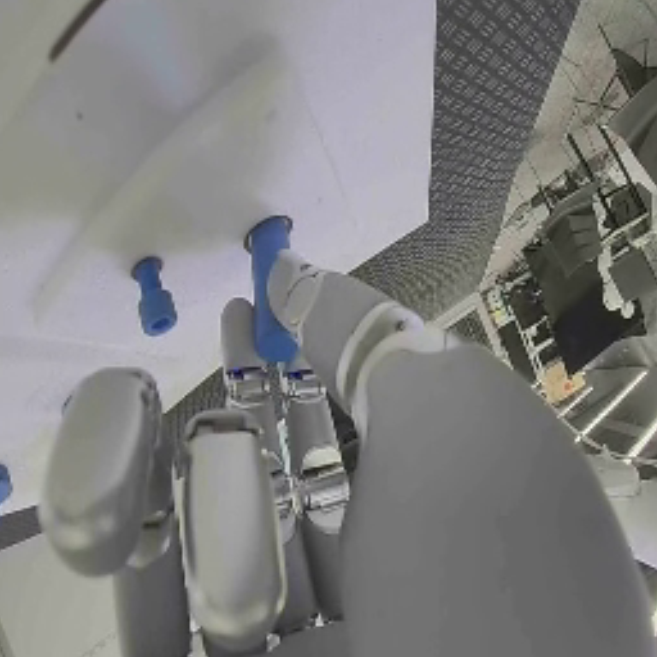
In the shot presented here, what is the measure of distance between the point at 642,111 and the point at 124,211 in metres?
1.801

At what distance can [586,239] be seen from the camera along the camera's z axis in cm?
185.1

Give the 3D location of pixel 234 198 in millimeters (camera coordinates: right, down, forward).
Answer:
(-33, -37, 118)

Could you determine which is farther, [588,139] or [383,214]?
[588,139]

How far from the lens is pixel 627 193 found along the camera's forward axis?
1967 mm

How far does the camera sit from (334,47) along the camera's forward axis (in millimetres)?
90

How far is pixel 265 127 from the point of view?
0.333 feet

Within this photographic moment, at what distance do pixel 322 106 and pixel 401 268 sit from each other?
194 millimetres

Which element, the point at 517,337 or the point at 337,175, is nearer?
the point at 337,175

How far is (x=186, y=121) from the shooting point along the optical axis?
0.084 m

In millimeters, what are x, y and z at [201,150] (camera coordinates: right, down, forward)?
(-37, -42, 95)

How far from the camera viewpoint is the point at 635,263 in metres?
1.904

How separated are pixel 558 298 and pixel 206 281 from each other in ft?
10.464

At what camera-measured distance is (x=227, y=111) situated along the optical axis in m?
0.089

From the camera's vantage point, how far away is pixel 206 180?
10.5 centimetres

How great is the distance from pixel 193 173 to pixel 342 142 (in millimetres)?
54
